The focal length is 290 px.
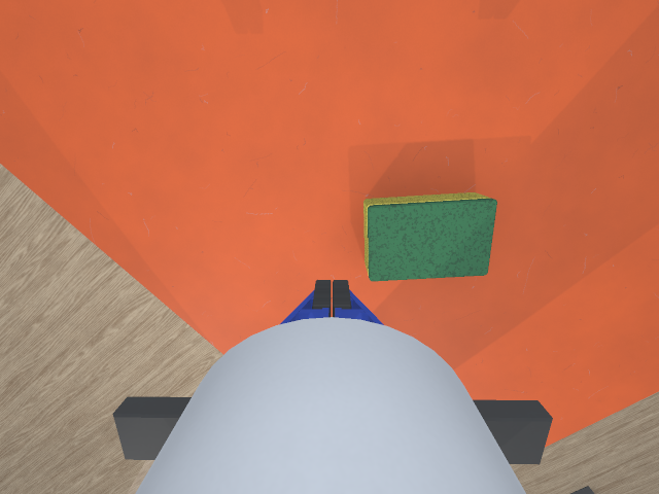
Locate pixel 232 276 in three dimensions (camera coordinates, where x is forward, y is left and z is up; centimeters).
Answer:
(25.7, 8.5, -2.6)

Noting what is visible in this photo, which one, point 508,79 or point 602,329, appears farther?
point 602,329

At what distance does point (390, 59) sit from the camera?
20.1 cm

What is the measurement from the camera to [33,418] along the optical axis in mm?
1413

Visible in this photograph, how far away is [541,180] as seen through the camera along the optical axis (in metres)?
0.229

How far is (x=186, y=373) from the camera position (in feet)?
4.333

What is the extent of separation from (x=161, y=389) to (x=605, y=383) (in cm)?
158.1

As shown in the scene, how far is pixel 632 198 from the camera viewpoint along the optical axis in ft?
0.766

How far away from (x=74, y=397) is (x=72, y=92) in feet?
5.709

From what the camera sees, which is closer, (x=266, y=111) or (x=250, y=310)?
(x=266, y=111)

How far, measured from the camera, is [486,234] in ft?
0.688

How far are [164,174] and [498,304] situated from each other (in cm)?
30.4

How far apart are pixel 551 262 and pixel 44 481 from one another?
2.486 metres

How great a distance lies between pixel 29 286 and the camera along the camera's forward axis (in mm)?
1174

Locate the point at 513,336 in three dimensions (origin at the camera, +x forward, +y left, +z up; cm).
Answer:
(27.8, -17.4, -8.4)

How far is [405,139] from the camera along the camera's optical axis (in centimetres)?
21.9

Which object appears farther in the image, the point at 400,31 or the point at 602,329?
the point at 602,329
